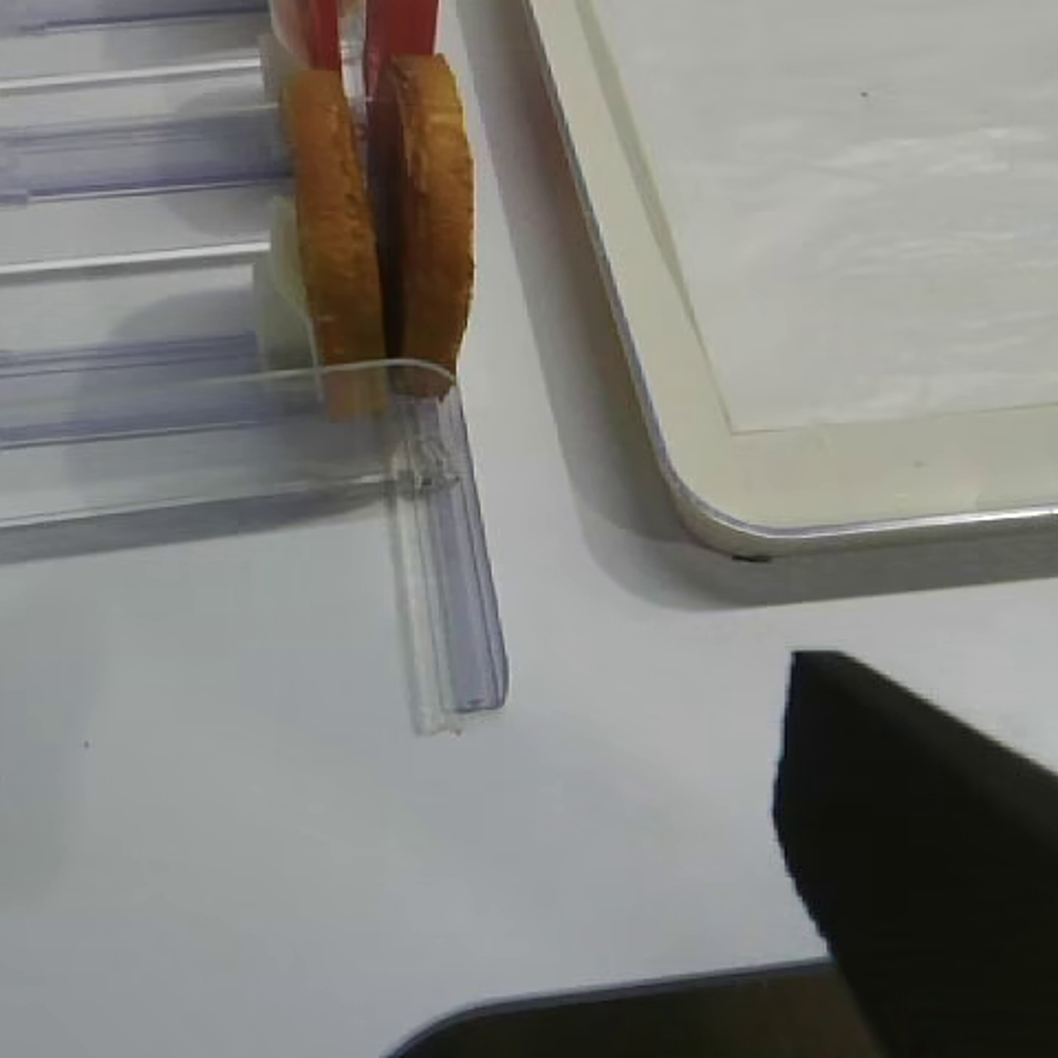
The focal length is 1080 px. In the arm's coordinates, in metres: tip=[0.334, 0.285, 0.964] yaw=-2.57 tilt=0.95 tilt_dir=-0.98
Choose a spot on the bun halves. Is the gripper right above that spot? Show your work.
Bun halves: pixel (433, 210)
Going straight down, the gripper lands at: (399, 974)
Error right in the picture: about 0.012 m
Error up in the picture: about 0.160 m
Picture right, in the arm's axes = (cos(yaw), sin(yaw)) = (cos(-2.57), sin(-2.57)) = (-0.841, -0.541)
Picture up, in the arm's axes = (-sin(yaw), cos(yaw)) = (0.541, -0.841)
Move = error right * picture right + error up * picture up = 0.012 * (-0.841, -0.541) + 0.160 * (0.541, -0.841) = (0.076, -0.141) m
Goal = tip + move = (0.334, 0.285) + (0.076, -0.141) = (0.410, 0.144) m
Distance to move = sqrt(0.076^2 + (-0.141)^2) = 0.160 m
Lined up (within 0.02 m)? 0.160 >= 0.02, so no
